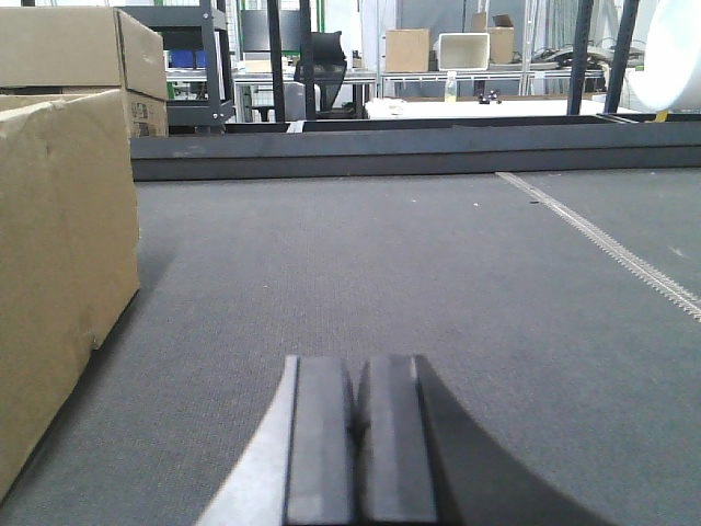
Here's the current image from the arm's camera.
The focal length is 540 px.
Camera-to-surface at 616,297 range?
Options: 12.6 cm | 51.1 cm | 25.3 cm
51.1 cm
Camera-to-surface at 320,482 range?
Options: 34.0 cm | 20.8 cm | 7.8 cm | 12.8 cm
7.8 cm
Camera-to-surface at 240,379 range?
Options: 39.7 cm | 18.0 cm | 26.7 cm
39.7 cm
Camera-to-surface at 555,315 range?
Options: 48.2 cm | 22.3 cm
48.2 cm
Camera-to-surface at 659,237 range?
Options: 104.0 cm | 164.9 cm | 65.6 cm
65.6 cm
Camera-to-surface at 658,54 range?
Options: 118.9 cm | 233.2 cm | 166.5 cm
166.5 cm
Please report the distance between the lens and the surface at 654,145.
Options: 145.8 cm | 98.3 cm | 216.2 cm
98.3 cm
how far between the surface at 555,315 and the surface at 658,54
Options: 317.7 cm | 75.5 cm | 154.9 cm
154.9 cm
